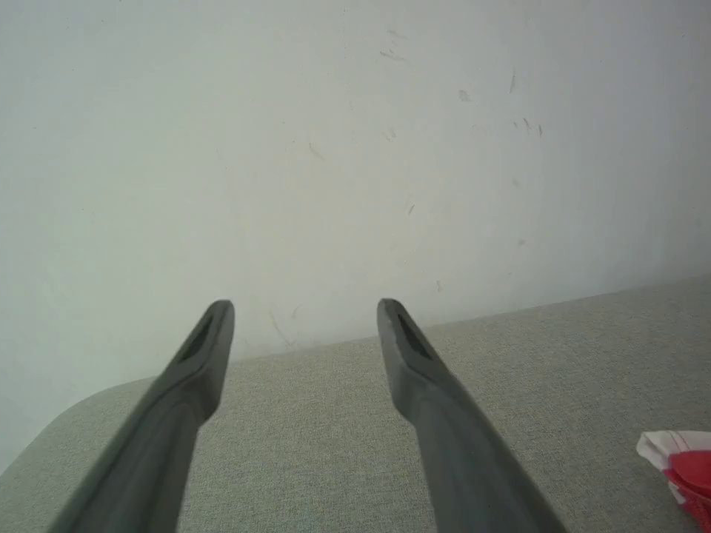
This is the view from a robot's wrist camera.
Looking through the camera, point (x=24, y=125) is about 440 millimeters away.
Looking through the camera, point (x=244, y=129) is about 469 millimeters away.
Looking through the camera, point (x=280, y=41) is about 435 millimeters away.
Looking through the camera, point (x=272, y=437) is about 307 millimeters away.
